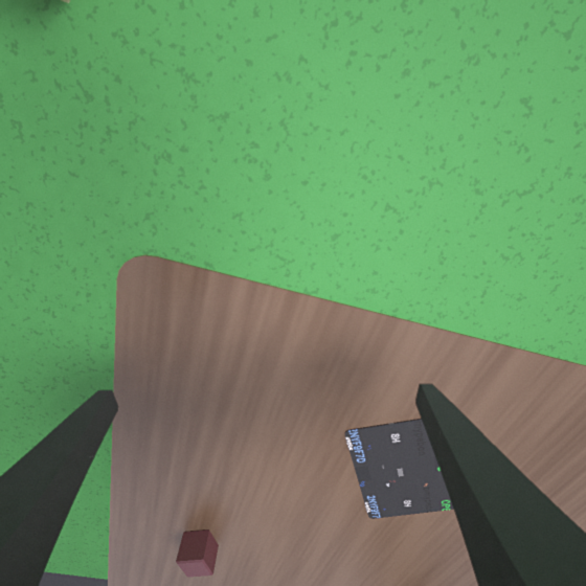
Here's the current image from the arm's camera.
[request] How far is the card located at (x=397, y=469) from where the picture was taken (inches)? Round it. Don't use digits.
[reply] eight inches
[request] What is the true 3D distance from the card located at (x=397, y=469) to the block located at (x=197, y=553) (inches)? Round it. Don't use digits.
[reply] five inches
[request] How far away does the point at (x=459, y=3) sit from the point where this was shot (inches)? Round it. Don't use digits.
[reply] four inches
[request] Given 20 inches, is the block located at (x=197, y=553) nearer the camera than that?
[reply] yes
